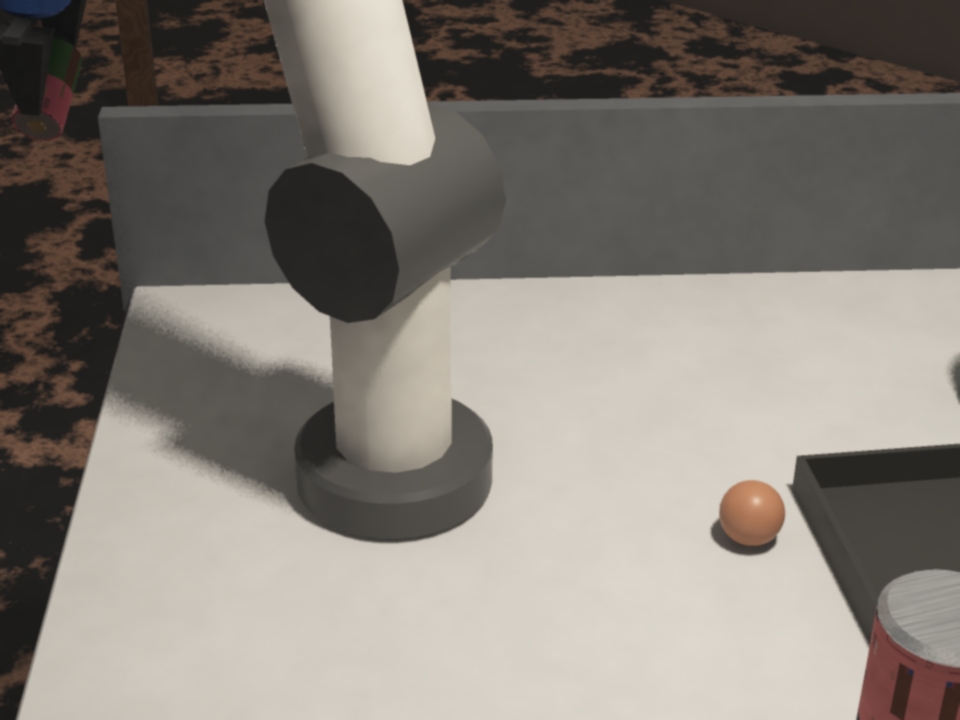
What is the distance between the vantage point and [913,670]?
699mm

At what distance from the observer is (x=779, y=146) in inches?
46.54

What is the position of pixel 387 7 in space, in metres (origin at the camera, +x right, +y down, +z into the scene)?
(-0.050, -0.189, 0.830)

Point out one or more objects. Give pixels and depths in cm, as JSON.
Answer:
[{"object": "ball", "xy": [752, 512], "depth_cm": 92.2}]

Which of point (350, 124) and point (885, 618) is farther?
point (350, 124)

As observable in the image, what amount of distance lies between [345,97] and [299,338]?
34.7cm

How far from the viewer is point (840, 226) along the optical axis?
4.008 ft

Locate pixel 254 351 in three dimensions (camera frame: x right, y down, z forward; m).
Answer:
(-0.165, -0.006, 1.135)

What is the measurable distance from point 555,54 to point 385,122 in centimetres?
295.2

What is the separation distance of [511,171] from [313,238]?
345mm

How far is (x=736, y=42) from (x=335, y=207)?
3.116 metres

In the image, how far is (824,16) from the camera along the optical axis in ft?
12.312

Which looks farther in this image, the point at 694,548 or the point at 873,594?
the point at 694,548

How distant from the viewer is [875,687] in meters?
0.726

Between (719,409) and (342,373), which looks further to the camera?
(719,409)

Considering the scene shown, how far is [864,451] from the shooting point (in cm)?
98.4

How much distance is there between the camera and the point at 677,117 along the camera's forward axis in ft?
3.821

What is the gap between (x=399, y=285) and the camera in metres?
0.847
